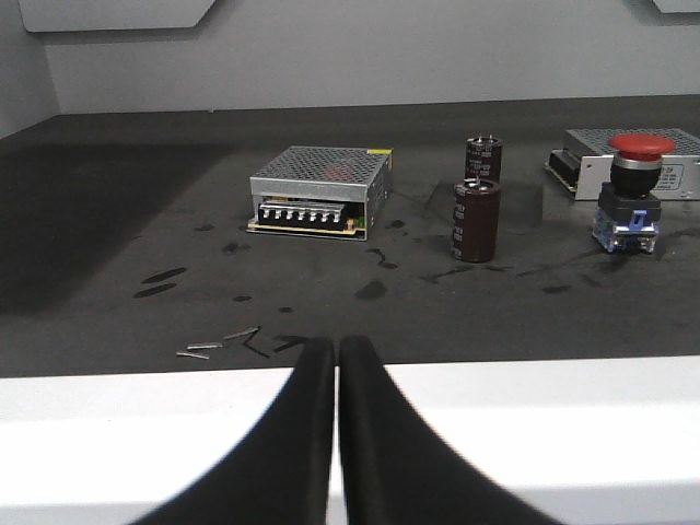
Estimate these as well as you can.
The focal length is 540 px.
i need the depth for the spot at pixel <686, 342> 28.2 cm.
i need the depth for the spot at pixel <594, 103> 86.1 cm.
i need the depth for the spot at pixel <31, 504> 19.5 cm.
